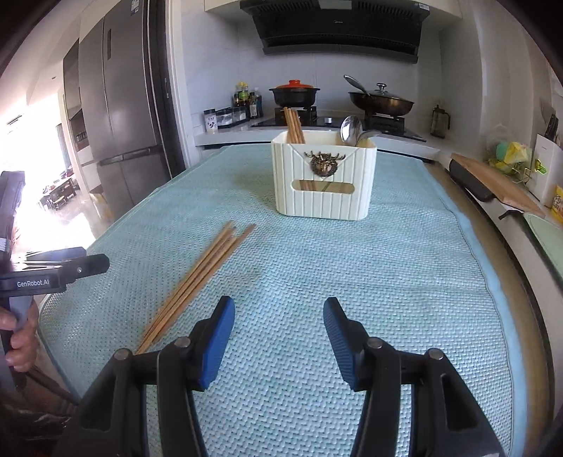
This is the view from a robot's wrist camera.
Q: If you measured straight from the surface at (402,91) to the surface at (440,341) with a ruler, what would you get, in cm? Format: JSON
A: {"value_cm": 133.0}
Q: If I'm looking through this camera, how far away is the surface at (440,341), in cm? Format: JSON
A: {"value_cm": 16.4}
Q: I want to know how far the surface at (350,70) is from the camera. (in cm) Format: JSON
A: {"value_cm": 89.8}
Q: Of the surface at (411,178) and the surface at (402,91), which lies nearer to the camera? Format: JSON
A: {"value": "surface at (411,178)"}
